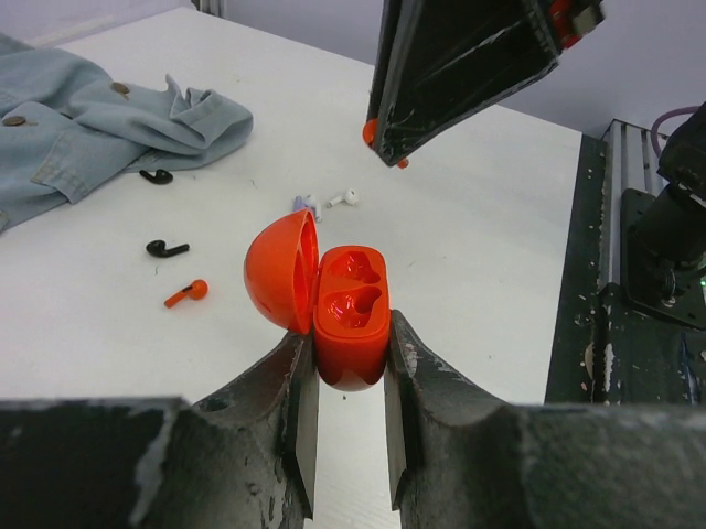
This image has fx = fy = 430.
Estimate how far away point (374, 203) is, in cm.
43.3
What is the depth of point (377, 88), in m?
0.194
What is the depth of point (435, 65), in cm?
17.0
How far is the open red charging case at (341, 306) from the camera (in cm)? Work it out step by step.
Actual size ≈ 4.6 cm
Edges: (268, 227), (385, 353)
Size in pixels = √((385 − 268)² + (353 − 227)²) = 172 px
Distance = focal length × actual size ÷ size in pixels = 430 × 4.6 ÷ 172 = 11.5 cm
